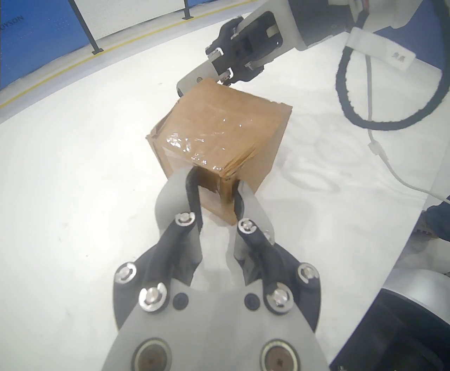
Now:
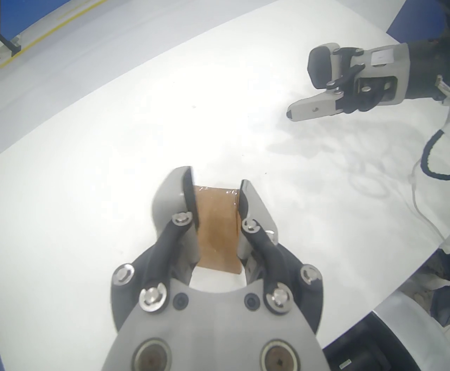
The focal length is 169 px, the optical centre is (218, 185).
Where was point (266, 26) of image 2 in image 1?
hidden
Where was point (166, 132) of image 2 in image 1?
[131, 105]
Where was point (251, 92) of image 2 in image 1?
hidden
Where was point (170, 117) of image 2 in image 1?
[136, 94]
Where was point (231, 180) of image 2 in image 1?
hidden
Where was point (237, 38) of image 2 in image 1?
[196, 40]
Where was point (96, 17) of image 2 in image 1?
[74, 75]
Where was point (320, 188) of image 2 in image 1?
[299, 120]
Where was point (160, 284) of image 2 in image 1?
on the gripper
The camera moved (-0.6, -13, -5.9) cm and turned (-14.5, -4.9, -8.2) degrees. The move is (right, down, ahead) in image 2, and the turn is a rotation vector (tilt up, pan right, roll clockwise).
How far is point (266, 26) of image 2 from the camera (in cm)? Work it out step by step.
Same point in image 1: hidden, so can't triangulate
Depth: about 37.1 cm
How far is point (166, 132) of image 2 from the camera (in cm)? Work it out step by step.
Same point in image 1: (131, 105)
Lens distortion: small
With the camera's turn undone = (131, 105) rotated by (14.5, 4.9, 8.2) degrees = (152, 36)
Parallax in y = 36 - 132 = -96 px
Pixels from centre = 36 - 185 = -149 px
Depth = (focal length * move down - pixels from centre * move ahead) / parallax = (169 * (-13) - (-149) * (-5.9)) / (-96) = (-2197 - 879.1) / (-96) = -3076.1 / (-96) = 32.0 cm
